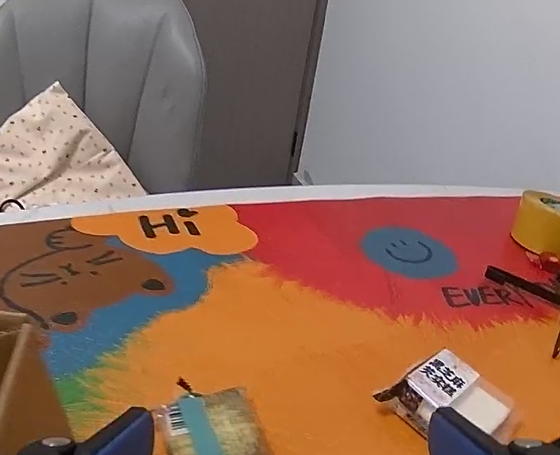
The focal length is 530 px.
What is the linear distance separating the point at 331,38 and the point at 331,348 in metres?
1.719

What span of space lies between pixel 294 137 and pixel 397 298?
5.886 ft

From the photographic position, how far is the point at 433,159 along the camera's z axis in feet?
4.438

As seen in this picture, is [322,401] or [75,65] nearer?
[322,401]

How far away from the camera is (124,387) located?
0.290 metres

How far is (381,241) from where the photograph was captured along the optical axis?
0.490 m

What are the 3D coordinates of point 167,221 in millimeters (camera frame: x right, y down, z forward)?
(-102, -6, 467)

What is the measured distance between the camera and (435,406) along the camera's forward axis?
271mm

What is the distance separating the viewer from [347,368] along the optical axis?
331 millimetres

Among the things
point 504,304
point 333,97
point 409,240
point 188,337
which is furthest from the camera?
point 333,97

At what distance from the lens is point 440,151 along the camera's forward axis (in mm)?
1320

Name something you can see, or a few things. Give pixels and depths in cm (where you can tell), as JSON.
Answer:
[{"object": "wrapped biscuit snack", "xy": [217, 444], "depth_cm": 23.8}, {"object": "grey chair", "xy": [87, 81], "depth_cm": 94.8}, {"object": "yellow tape roll", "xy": [548, 222], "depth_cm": 50.2}, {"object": "white cake snack", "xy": [453, 394]}]

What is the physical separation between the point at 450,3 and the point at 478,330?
3.657ft

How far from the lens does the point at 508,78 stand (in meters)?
1.066

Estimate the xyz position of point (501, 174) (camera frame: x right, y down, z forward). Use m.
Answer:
(0.498, -0.129, 1.112)

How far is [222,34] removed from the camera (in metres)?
1.833

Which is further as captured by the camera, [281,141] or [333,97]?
[281,141]
